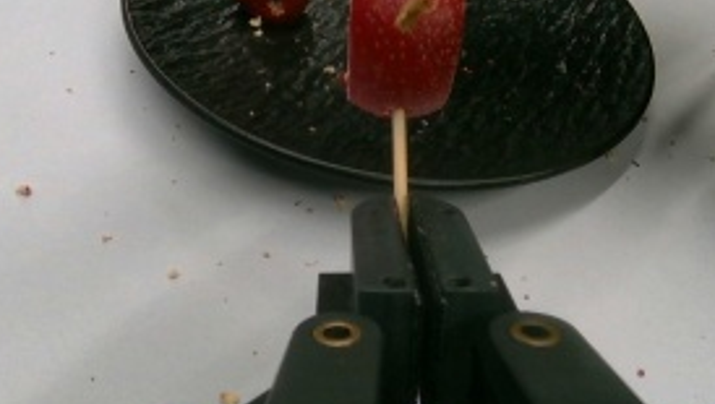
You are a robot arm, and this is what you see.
Prompt: Is it the case that the surface at (87, 194) is closer to the camera than the plate @ (549, 95)?
Response: Yes

Prompt: I'd like the distance from the camera to the surface at (87, 314). I need it in centimeters. No need to be exact. Write numbers in words.
Response: Fifteen centimetres

Prompt: The surface at (27, 238) vs the surface at (181, 53): is the first one farther from the camera?
Response: No

Prompt: Taking 30 centimetres as the threshold, is the surface at (210, 102) beyond it from the camera?
Response: No

Prompt: Tell me if the surface at (658, 282) is farther away than the surface at (11, 277).
Response: Yes

